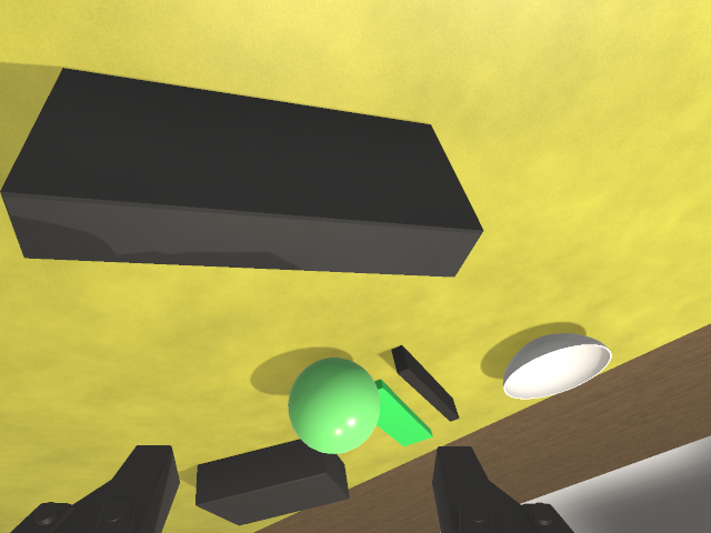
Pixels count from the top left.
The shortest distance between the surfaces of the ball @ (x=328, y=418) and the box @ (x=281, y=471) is 9.4 cm.
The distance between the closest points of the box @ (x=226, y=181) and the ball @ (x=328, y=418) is 13.9 cm.
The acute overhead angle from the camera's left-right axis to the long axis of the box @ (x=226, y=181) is 15 deg.
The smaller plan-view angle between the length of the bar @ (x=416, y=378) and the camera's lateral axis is 63 deg.
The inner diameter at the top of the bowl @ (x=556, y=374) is 8.0 cm.
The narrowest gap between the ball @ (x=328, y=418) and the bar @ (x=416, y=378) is 1.7 cm.
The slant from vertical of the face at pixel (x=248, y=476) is 0 deg.
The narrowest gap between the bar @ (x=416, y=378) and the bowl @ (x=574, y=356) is 4.7 cm.
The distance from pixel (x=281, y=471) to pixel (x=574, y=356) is 26.6 cm.
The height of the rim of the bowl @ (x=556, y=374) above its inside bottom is 2.1 cm.
